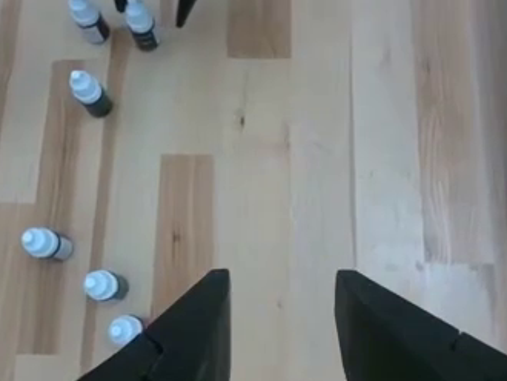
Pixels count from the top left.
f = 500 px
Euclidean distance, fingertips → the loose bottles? Around 9.2 inches.
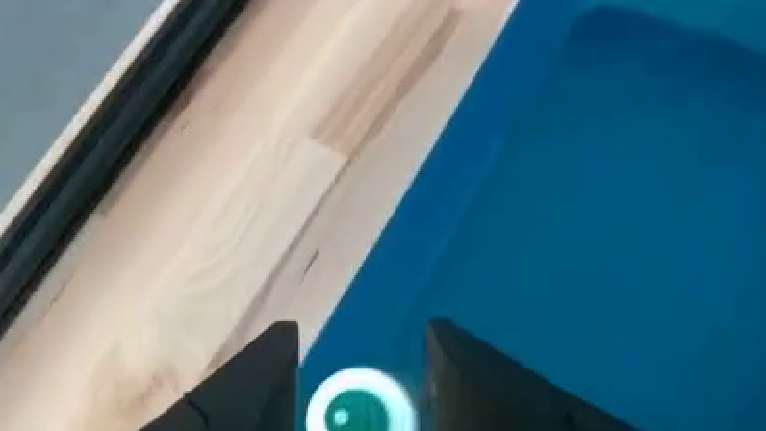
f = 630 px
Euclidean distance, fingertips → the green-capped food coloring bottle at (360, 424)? Around 1.9 inches.
